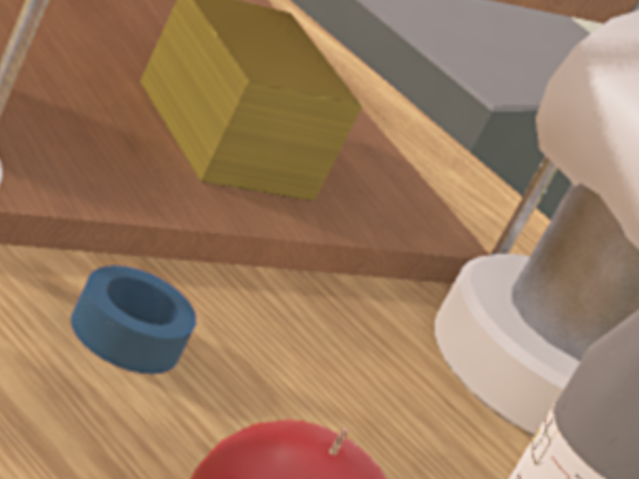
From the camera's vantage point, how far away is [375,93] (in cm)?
114.1

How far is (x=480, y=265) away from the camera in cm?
91.3

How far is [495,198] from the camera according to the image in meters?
1.08

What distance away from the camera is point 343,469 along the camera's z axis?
0.64m

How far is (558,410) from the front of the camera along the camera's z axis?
2.095 ft

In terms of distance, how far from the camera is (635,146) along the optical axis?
82.3cm

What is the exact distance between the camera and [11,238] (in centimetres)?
80.9

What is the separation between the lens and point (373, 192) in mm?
978
